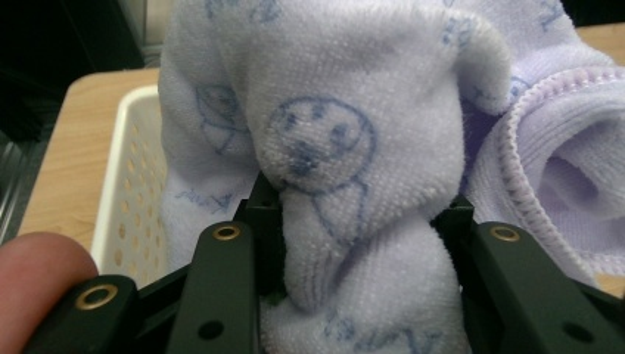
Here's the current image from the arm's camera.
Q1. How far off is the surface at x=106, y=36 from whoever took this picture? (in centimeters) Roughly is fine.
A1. 105 centimeters

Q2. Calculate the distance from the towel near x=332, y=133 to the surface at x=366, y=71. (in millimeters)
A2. 14 millimeters

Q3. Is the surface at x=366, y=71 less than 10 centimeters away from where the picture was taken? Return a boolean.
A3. True

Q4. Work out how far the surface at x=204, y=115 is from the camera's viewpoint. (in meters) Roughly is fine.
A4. 0.09 meters

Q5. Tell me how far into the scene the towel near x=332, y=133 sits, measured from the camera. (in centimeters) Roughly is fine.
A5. 7 centimeters

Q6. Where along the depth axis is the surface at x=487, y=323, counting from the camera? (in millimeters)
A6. 66 millimeters

